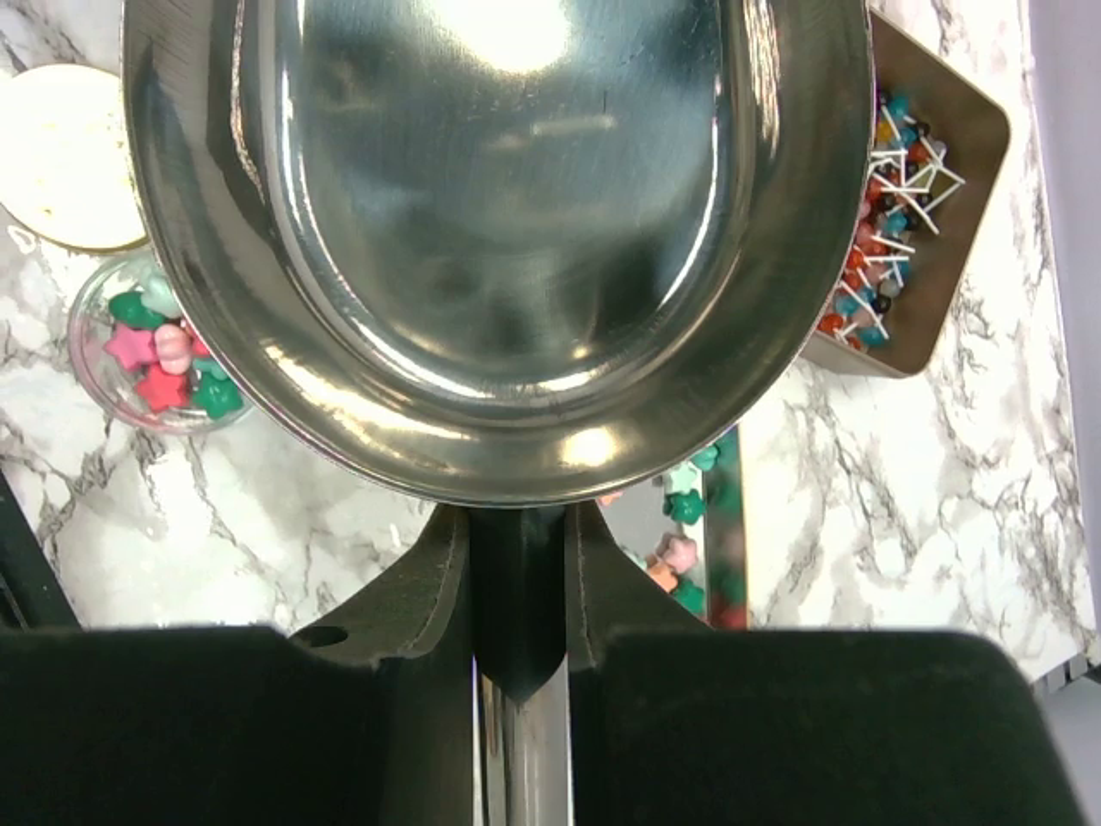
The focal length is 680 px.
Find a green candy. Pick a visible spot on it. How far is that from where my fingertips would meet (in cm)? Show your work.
Where the fingertips would meet: pixel (527, 506), depth ≈ 14.9 cm
Green candy: pixel (128, 308), depth ≈ 31.0 cm
Ahead = object depth - fingertip depth = 31.0 - 14.9 = 16.1 cm
Right of the fingertips ≈ -19.2 cm
Down from the fingertips ≈ -7.0 cm
Distance = √(ahead² + right² + down²) = √(16.1² + (-19.2)² + (-7.0)²) = 26.0 cm
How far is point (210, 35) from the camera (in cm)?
10.8
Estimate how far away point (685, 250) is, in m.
0.13
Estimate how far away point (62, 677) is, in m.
0.03
